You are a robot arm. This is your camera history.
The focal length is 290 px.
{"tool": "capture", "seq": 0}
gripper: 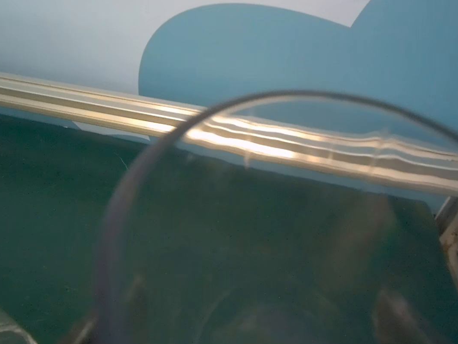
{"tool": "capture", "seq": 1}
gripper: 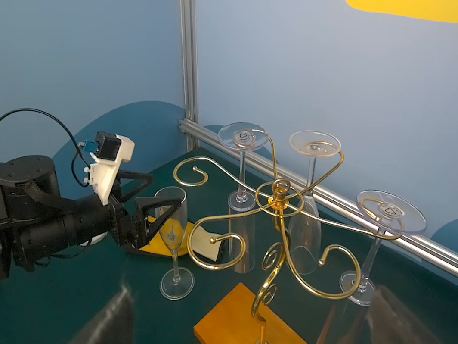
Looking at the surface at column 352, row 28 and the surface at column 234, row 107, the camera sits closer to the surface at column 352, row 28.
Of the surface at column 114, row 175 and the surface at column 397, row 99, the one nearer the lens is the surface at column 114, row 175.
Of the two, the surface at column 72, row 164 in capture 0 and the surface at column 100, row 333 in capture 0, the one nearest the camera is the surface at column 100, row 333 in capture 0.
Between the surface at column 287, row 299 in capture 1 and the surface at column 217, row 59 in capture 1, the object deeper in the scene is the surface at column 217, row 59 in capture 1.
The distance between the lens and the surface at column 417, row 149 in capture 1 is 0.575 meters.
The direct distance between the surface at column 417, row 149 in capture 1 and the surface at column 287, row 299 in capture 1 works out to 0.390 meters.
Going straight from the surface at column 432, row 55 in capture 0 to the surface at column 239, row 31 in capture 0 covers 0.175 meters.
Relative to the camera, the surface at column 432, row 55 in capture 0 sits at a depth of 0.236 meters.
